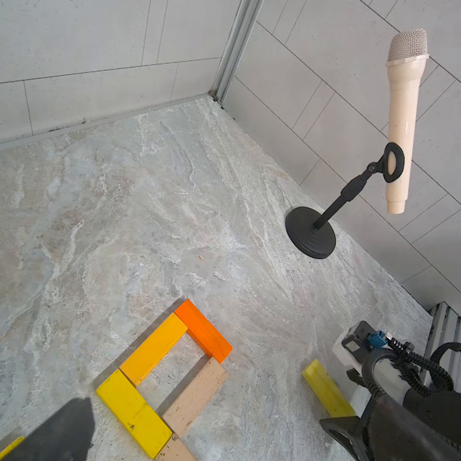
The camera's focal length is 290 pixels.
remaining end effector advance to the yellow block seen at (125, 401)? Round it.
=> That'd be 15 cm.
How much more forward travel do the fingers need to be level with the cream microphone? Round it.
=> 37 cm from the fingertips.
pointing at the cream microphone: required horizontal and vertical move
Round it.
=> Move 22 cm to the right and 12 cm up to align with the cream microphone.
Tell me the sideways offset of the yellow block seen at (125, 401) relative to the end effector. Round it.
=> 11 cm to the left.
